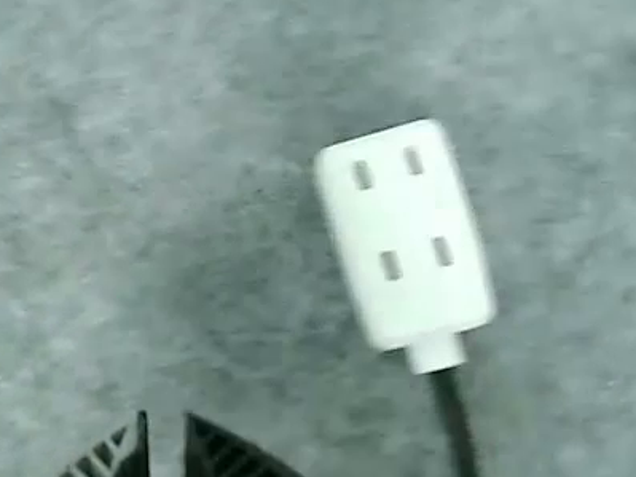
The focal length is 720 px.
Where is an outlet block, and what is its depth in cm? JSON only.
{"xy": [407, 233], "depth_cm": 15.1}
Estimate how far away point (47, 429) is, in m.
0.158
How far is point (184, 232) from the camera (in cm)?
15.9
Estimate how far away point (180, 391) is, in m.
0.158
